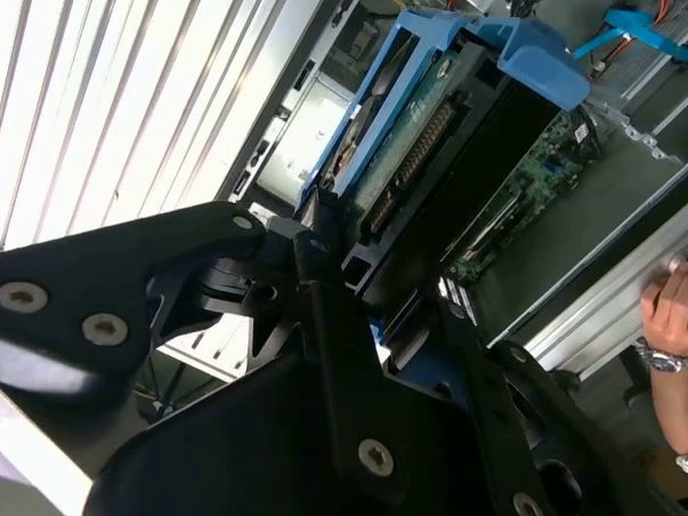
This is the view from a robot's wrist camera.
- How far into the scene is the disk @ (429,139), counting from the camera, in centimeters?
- The disk @ (429,139) sits about 11.7 cm away.
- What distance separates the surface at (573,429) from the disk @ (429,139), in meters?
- Approximately 0.075 m.
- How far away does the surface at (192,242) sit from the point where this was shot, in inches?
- Roughly 3.7 in from the viewpoint.
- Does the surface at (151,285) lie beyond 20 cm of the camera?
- No
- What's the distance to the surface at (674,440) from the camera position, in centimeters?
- About 81.3 cm.
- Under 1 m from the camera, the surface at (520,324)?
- Yes
